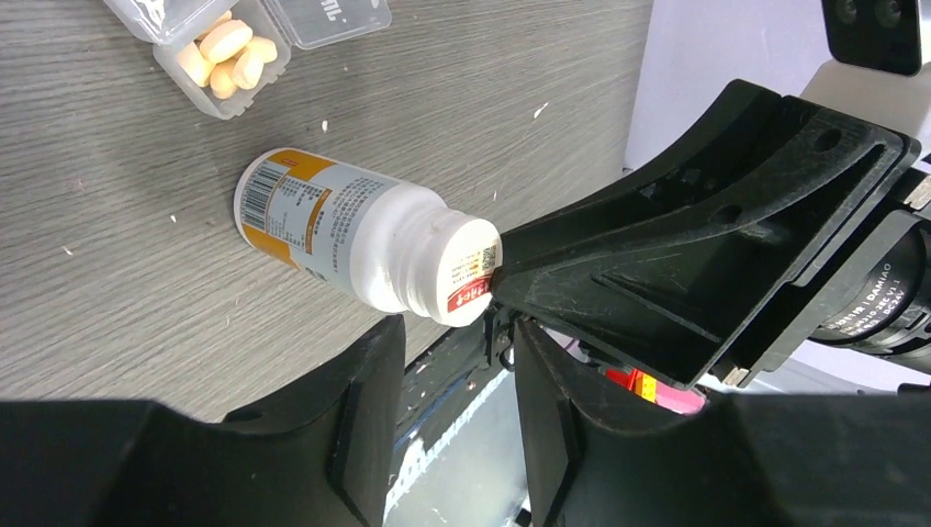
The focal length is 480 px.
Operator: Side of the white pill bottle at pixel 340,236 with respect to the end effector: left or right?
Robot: Left.
